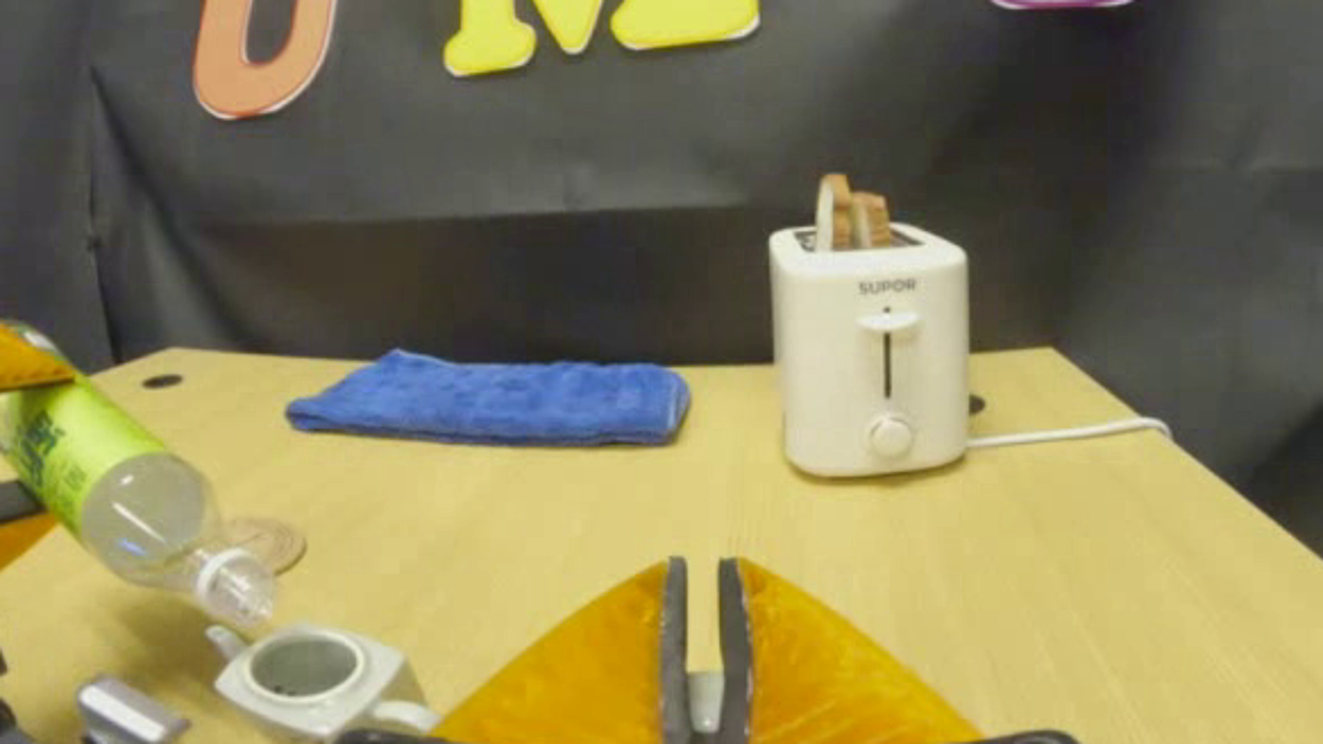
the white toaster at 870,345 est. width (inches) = 5.0
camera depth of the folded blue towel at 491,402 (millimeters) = 634
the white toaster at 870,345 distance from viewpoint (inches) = 18.3
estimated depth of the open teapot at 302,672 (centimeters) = 21.2
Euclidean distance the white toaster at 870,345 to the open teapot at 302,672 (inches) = 15.0
